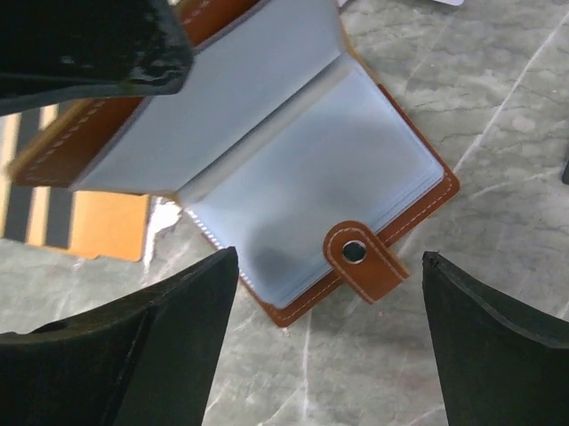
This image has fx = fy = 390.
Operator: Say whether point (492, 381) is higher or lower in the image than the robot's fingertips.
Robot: Lower
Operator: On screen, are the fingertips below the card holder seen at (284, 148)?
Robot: Yes
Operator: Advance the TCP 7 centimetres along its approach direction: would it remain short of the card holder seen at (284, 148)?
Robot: No
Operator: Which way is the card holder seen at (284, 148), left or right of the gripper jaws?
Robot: Left
